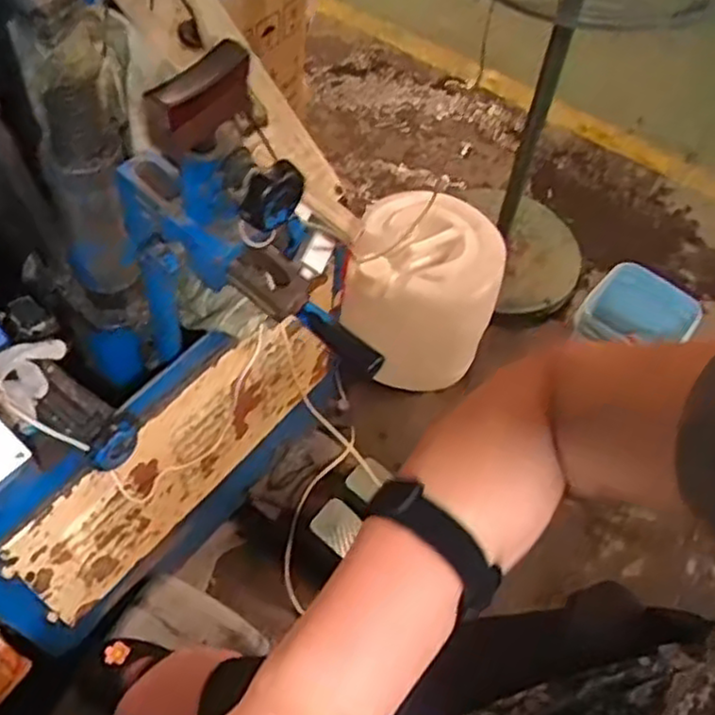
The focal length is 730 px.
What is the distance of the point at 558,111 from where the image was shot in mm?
2258

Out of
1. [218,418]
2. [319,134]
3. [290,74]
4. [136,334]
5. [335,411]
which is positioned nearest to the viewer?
[136,334]

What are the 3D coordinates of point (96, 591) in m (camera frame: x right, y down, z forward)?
(-0.370, 0.333, 1.033)

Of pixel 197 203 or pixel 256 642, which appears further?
pixel 256 642

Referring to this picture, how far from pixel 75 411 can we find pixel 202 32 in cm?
46.6

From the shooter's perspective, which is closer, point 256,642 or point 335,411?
point 256,642

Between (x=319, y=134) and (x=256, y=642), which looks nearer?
(x=256, y=642)

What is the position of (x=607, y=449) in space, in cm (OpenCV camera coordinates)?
(12.3, 4.5, 35.8)

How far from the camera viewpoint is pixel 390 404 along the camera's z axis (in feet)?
5.234

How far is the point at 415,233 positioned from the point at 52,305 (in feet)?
2.491

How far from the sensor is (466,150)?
7.452 feet

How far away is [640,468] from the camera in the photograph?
34.6cm

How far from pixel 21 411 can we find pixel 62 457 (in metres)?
0.072

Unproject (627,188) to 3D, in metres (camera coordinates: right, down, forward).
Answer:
(0.819, -0.513, 2.208)

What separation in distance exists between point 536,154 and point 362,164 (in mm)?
540

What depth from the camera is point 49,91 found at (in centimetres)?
62.9

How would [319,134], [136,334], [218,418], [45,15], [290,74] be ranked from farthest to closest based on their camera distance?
1. [319,134]
2. [290,74]
3. [218,418]
4. [136,334]
5. [45,15]

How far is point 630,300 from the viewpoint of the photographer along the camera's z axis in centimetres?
166.3

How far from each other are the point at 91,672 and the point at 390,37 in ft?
7.411

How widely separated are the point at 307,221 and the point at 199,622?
0.641 meters

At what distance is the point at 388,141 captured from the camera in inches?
86.67

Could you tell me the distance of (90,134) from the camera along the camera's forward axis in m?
0.683

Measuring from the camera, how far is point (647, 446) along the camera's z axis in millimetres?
348
